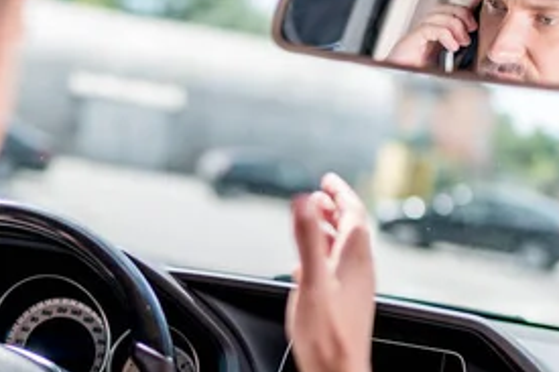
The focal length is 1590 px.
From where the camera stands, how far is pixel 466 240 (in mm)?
18606

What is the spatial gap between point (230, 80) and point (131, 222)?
4.99m

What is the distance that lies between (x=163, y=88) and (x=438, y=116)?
4.12 m

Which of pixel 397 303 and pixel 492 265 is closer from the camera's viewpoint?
pixel 397 303

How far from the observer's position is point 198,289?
4.27 m

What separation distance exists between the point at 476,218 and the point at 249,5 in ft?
16.3

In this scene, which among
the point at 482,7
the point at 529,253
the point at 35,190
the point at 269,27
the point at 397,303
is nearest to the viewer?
the point at 482,7

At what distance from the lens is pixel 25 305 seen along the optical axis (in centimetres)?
389

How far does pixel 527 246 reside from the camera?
1940 centimetres

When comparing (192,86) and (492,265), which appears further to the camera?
(192,86)

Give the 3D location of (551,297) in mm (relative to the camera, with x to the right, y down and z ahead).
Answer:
(2947, 1212, 17292)

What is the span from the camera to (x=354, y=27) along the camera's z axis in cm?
296

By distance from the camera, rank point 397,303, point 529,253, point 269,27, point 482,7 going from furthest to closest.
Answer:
1. point 529,253
2. point 397,303
3. point 269,27
4. point 482,7

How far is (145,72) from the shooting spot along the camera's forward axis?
24.0 metres

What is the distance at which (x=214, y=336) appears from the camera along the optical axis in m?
4.08

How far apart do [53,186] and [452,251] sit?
4.97 meters

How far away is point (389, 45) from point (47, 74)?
67.6ft

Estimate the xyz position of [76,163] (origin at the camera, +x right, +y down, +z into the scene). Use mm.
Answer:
(-2843, -314, 22185)

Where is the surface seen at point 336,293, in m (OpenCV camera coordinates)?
(0.07, 0.14, 2.04)

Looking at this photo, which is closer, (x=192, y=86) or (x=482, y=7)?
(x=482, y=7)

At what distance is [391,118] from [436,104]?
3.70ft

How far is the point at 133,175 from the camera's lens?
75.3 ft

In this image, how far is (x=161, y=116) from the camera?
933 inches
